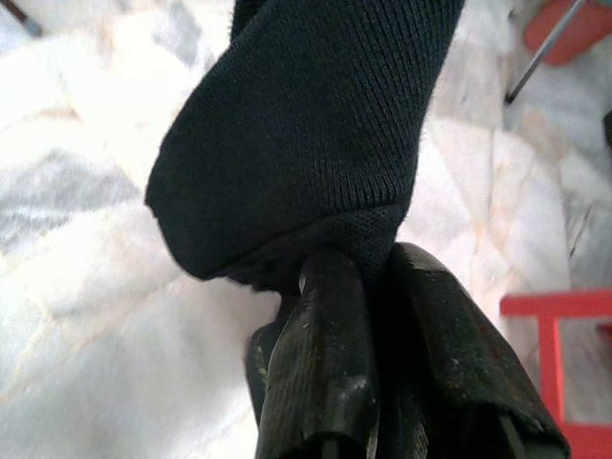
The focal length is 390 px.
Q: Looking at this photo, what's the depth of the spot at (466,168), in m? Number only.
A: 1.009
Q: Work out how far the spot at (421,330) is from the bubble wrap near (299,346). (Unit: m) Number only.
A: not in frame
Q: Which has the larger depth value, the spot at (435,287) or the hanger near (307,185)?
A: no hanger in view
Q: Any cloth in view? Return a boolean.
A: true
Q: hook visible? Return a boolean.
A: false
